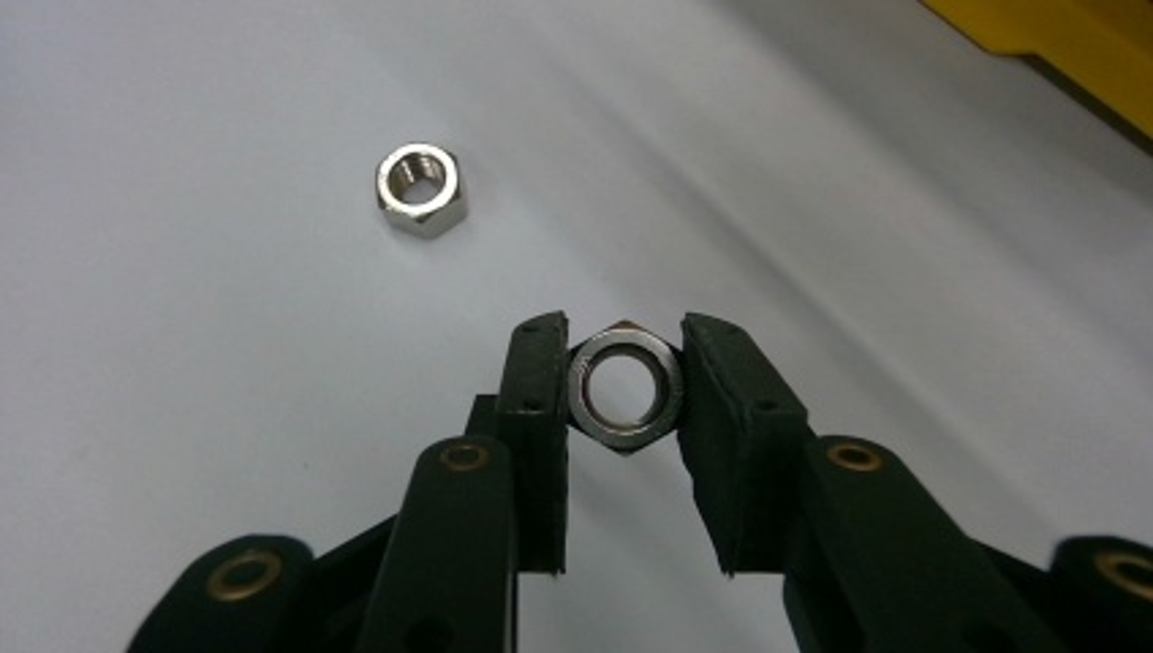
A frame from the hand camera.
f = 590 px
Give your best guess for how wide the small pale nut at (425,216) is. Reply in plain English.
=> Width-wise, the small pale nut at (425,216) comes in at 0.8 inches.
